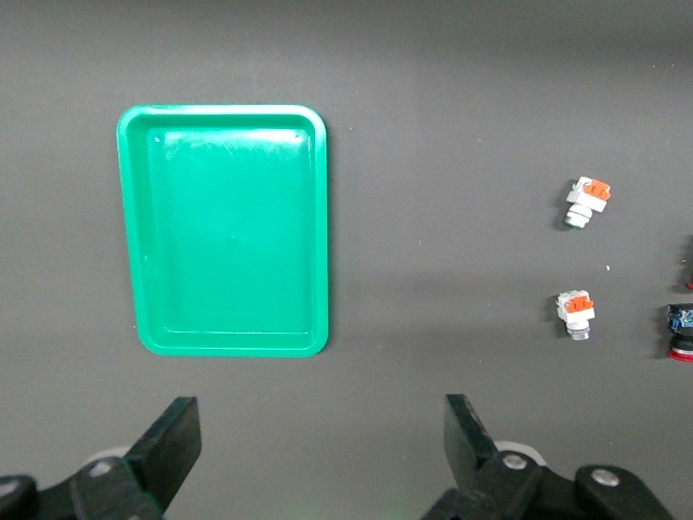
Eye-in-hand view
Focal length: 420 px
Do you know how wide the shallow green plastic tray is?
a) 159 mm
b) 262 mm
=> b) 262 mm
Estimate the camera's range to the shallow green plastic tray.
a) 835 mm
b) 560 mm
=> b) 560 mm
